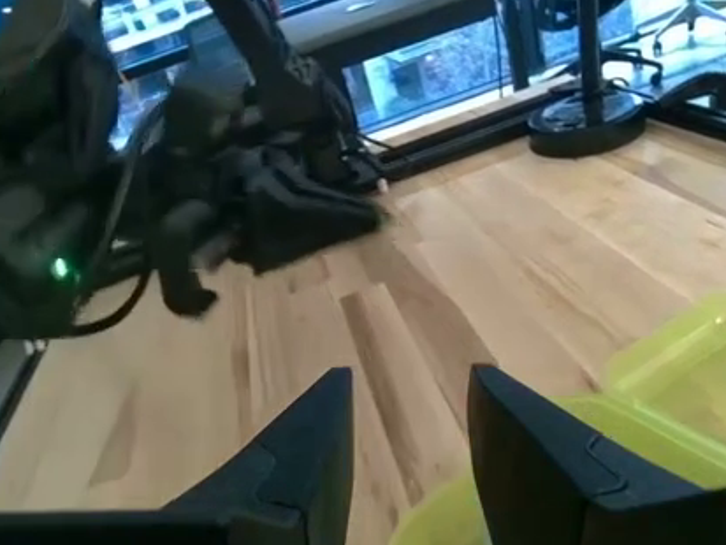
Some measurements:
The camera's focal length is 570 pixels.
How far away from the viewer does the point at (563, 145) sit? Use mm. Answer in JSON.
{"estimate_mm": 635}
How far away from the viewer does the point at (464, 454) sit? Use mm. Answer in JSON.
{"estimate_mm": 325}
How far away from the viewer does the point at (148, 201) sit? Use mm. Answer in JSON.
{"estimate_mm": 350}
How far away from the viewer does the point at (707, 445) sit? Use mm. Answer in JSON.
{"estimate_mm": 271}
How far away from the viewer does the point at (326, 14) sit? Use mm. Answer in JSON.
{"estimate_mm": 1122}
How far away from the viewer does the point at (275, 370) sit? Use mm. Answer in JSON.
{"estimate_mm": 447}
